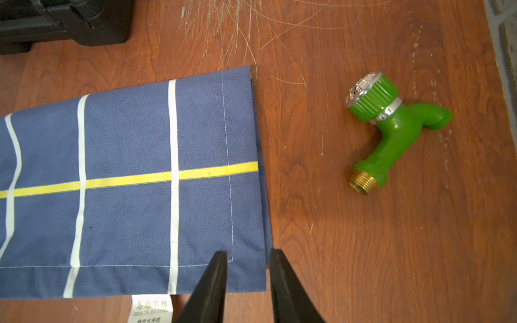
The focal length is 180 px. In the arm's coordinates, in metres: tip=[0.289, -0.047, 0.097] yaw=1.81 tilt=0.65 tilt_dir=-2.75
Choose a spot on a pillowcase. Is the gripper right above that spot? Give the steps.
Pillowcase: pixel (245, 268)
Going straight down, the gripper lands at: (262, 230)
Error right in the image ~ -0.016 m
Error up in the image ~ -0.032 m
Image right, in the arm's axes = (cos(yaw), sin(yaw)) = (cos(1.81), sin(1.81)) = (-0.237, 0.972)
Image up, in the arm's axes = (-sin(yaw), cos(yaw)) = (-0.972, -0.237)
Move = error right * image right + error up * image up = -0.016 * (-0.237, 0.972) + (-0.032) * (-0.972, -0.237) = (0.035, -0.008) m
Goal = tip + move = (0.289, -0.047) + (0.035, -0.008) = (0.324, -0.055) m
Length of the move = sqrt(0.035**2 + (-0.008)**2) = 0.036 m
Lined up (within 0.02 m)? 0.036 >= 0.02, so no
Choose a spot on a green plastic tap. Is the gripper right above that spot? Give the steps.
Green plastic tap: pixel (392, 131)
Going straight down, the gripper lands at: (262, 230)
Error right in the image ~ 0.118 m
Error up in the image ~ 0.087 m
Image right, in the arm's axes = (cos(yaw), sin(yaw)) = (cos(1.81), sin(1.81)) = (-0.237, 0.972)
Image up, in the arm's axes = (-sin(yaw), cos(yaw)) = (-0.972, -0.237)
Move = error right * image right + error up * image up = 0.118 * (-0.237, 0.972) + 0.087 * (-0.972, -0.237) = (-0.113, 0.094) m
Goal = tip + move = (0.289, -0.047) + (-0.113, 0.094) = (0.176, 0.047) m
Length of the move = sqrt((-0.113)**2 + 0.094**2) = 0.147 m
Lined up (within 0.02 m)? 0.147 >= 0.02, so no
